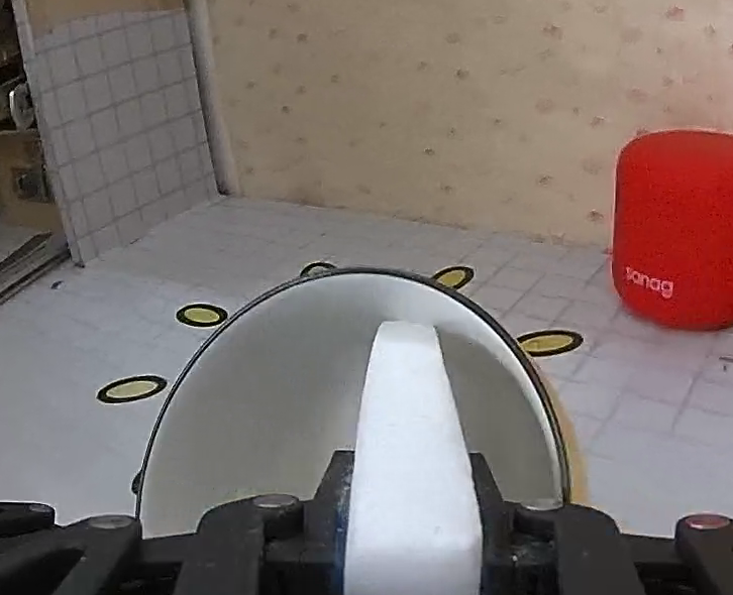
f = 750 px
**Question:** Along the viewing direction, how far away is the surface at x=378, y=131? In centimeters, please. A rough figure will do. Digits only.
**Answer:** 46

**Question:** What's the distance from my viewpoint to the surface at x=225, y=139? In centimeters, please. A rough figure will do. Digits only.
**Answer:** 55

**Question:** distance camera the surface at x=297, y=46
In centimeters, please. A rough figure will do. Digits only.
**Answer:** 47

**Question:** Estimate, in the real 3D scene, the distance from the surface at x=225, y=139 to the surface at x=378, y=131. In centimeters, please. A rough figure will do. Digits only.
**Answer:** 14

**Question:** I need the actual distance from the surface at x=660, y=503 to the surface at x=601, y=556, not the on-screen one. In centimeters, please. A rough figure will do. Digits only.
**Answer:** 16

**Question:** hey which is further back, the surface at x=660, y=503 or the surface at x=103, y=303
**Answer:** surface at x=103, y=303

